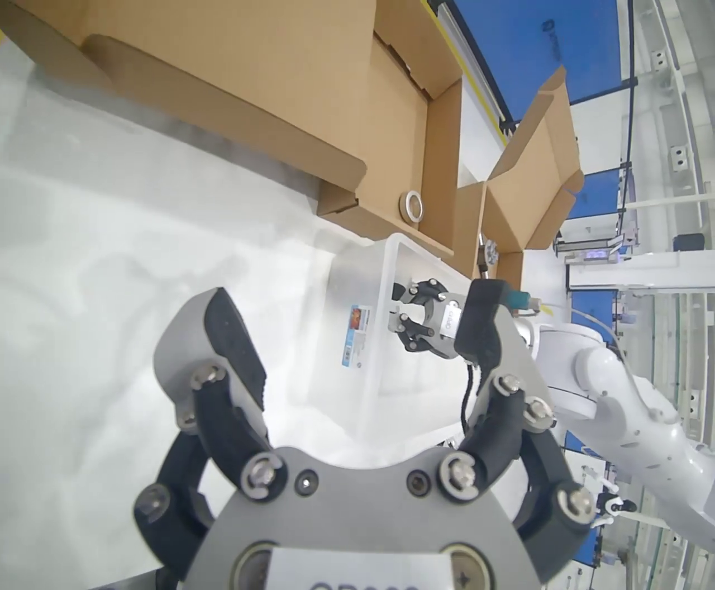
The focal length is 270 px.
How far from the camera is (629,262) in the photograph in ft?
14.06

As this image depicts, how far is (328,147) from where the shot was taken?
0.18m

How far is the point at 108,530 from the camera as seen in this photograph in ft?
0.57

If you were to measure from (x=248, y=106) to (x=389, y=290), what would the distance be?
178 millimetres

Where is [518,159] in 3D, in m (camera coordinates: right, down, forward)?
(0.280, -0.244, 0.465)

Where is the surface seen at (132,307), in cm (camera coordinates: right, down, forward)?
(-16.8, 0.8, 18.8)

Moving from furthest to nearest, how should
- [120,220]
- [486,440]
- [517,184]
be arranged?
[517,184] > [120,220] > [486,440]

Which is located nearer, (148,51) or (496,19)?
(148,51)

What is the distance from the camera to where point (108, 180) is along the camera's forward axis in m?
0.17

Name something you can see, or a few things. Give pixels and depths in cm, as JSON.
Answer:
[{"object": "bin", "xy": [385, 270], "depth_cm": 26.0}]

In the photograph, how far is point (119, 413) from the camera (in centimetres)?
18.2

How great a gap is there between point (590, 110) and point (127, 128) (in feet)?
11.70

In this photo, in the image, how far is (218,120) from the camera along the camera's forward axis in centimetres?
16.2

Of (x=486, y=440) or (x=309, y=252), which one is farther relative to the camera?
(x=309, y=252)

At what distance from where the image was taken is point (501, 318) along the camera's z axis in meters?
0.11

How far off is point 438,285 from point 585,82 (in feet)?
10.18

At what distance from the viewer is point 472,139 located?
2.18 m

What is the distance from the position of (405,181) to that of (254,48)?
0.925 ft
